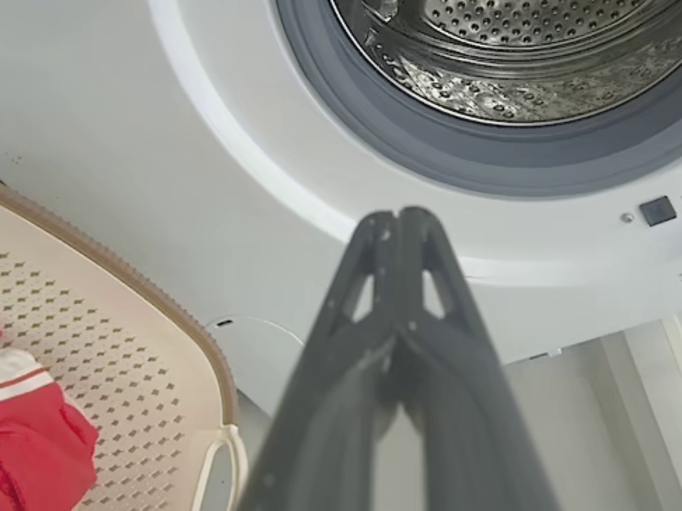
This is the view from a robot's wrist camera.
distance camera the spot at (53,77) approx. 20 inches
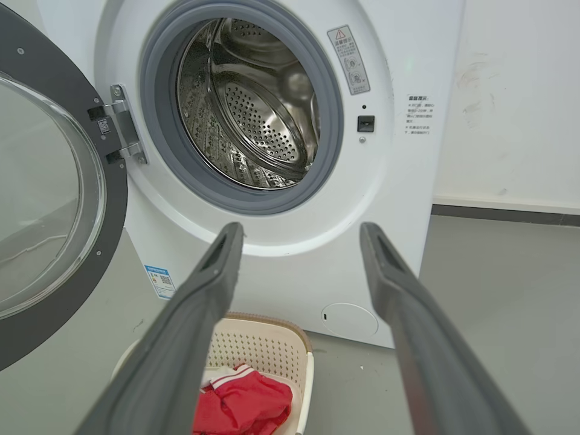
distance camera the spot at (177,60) approx. 19 inches
